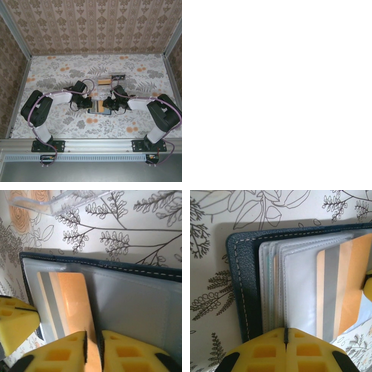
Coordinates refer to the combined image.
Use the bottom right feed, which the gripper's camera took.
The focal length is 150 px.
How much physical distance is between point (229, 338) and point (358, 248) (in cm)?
10.1

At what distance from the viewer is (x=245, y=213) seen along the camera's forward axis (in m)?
0.067

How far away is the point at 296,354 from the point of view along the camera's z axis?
6.1cm

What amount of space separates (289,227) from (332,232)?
35mm

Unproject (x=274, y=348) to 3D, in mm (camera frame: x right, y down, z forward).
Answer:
(-3, 31, 68)

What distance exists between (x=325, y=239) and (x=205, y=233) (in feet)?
0.201

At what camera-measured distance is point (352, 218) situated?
11.0 cm

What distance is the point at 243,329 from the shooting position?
0.081 metres

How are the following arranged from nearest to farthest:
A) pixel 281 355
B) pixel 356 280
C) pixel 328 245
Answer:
pixel 281 355, pixel 328 245, pixel 356 280

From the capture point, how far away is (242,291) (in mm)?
73

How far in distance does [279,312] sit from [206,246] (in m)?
0.048

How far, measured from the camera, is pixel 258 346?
7.0cm

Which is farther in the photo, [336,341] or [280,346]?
[336,341]

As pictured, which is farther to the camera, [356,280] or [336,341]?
[336,341]

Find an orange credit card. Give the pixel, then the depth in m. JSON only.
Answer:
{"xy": [357, 277], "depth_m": 0.114}

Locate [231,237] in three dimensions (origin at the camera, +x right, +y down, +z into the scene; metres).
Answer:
(-0.021, -0.019, 0.065)

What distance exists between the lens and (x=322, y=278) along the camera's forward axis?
0.090 m

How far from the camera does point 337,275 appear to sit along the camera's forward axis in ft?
0.320
